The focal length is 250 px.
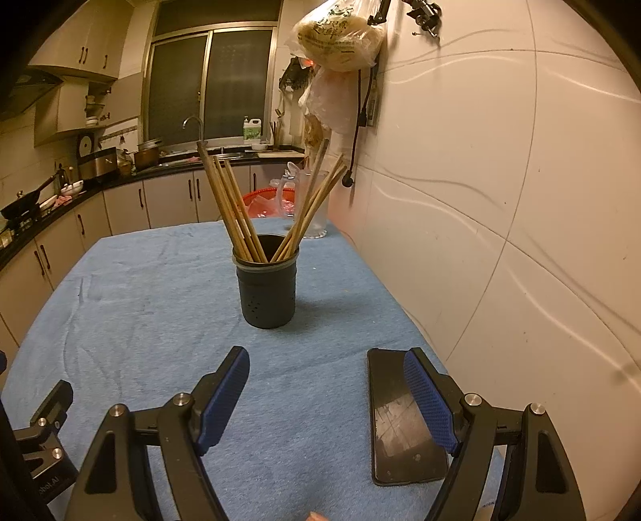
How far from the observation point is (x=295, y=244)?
0.893ft

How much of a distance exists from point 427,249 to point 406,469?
1.252ft

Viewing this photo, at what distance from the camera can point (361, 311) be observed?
35.5 centimetres

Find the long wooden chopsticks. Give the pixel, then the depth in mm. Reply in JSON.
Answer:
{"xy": [236, 208], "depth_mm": 279}

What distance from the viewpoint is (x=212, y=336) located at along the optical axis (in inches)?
11.20

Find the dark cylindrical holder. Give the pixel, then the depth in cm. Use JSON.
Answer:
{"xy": [266, 294], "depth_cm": 27.8}

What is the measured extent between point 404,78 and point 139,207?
1.62 metres

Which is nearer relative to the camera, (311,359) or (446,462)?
(446,462)

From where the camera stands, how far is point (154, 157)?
1.37 m

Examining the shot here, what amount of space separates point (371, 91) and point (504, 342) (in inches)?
26.24

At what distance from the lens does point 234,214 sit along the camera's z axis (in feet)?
0.91

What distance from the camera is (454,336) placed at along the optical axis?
0.38 m

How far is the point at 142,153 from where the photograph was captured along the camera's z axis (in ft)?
4.15

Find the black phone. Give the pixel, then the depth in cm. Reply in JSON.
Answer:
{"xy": [401, 425], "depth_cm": 20.1}

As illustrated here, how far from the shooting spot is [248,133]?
64.27 inches

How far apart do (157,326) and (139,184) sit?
1.44m

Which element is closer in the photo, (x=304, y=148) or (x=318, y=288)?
(x=318, y=288)

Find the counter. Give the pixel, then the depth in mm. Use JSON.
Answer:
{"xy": [120, 281], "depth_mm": 350}

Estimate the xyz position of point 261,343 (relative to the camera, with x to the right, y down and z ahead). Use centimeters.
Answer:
(-7.5, 7.4, 28.7)

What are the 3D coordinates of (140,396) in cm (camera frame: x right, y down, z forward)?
(-20.0, 12.4, 19.2)

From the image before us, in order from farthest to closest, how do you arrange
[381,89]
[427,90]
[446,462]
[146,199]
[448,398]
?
[146,199], [381,89], [427,90], [446,462], [448,398]
